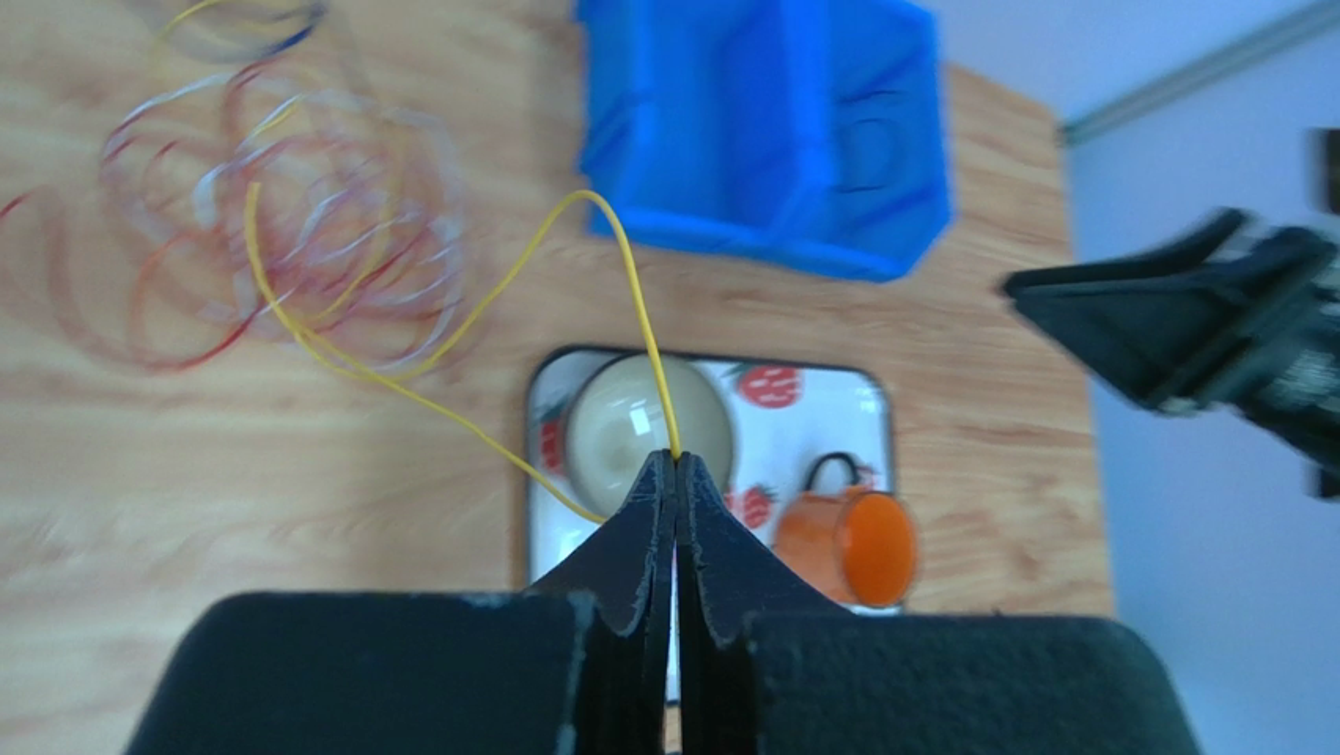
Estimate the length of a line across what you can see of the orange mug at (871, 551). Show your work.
Physical size ≈ 10.8 cm
Edges: (801, 497), (912, 583)
Apparent size = sqrt((912 - 801)^2 + (583 - 497)^2) = 140 px
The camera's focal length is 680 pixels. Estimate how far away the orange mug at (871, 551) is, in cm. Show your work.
Depth = focal length * physical size / apparent size = 680 * 10.8 / 140 = 52.5 cm
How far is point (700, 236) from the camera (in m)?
0.53
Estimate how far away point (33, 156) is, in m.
0.38
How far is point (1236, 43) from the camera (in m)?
0.78
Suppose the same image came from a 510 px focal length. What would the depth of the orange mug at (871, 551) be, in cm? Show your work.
Depth = focal length * physical size / apparent size = 510 * 10.8 / 140 = 39.3 cm
